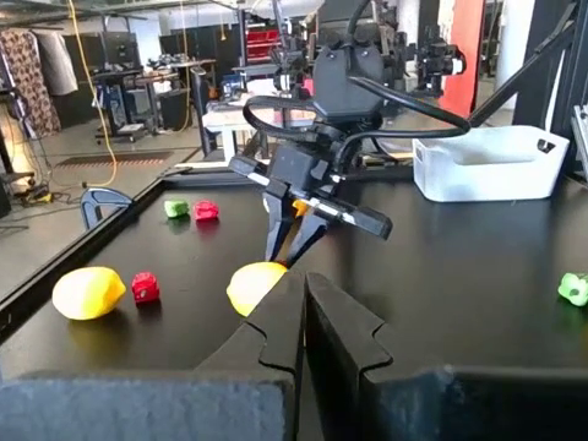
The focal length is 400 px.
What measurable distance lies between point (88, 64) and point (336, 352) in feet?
17.09

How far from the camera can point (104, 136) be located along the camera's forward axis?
4837 mm

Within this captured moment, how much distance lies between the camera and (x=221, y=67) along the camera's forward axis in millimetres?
4400

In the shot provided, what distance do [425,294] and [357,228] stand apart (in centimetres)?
16.7

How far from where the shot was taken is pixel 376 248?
494mm

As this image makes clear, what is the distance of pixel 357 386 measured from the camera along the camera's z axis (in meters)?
0.06

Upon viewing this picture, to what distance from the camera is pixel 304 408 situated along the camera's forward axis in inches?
11.02

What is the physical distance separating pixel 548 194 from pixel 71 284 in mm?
640

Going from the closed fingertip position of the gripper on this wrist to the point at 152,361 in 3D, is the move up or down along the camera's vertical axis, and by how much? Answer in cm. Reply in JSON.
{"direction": "down", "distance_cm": 10.0}

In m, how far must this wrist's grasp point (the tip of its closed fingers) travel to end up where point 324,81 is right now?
0.27

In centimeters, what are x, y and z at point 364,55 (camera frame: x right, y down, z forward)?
(5.8, -13.7, 33.5)

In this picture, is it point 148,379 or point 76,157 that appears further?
point 76,157

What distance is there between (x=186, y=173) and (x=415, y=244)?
1.675 feet

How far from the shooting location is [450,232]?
521 millimetres

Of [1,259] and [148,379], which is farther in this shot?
[1,259]

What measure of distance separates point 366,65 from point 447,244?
0.26 m

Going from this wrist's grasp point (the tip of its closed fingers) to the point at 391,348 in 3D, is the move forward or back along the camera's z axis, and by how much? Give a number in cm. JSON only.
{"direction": "back", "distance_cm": 4.4}

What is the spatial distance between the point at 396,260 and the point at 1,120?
4.50m

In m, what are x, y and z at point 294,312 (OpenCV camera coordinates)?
(0.000, 0.018, 0.078)

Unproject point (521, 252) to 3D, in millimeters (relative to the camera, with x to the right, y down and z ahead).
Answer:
(256, 37, 461)

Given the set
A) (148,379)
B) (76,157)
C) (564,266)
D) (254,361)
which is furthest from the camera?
(76,157)

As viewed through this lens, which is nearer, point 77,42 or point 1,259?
point 1,259

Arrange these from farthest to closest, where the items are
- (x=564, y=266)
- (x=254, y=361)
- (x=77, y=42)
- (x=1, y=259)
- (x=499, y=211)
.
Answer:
1. (x=77, y=42)
2. (x=1, y=259)
3. (x=499, y=211)
4. (x=564, y=266)
5. (x=254, y=361)

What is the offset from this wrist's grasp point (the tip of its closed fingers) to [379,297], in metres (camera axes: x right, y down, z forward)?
(0.080, 0.056, 0.288)

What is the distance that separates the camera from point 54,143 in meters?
4.57

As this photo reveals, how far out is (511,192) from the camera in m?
0.60

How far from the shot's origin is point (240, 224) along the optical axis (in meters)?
0.59
